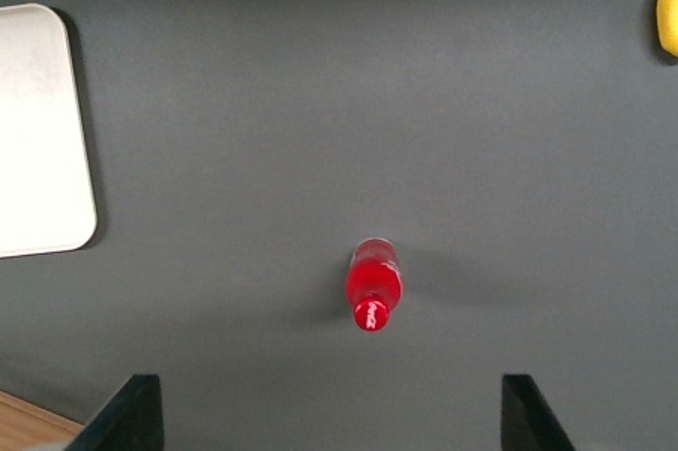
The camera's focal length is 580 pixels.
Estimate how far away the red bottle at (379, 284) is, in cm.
51.6
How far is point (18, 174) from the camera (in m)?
0.637
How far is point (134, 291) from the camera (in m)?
0.647
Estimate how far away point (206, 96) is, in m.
0.621
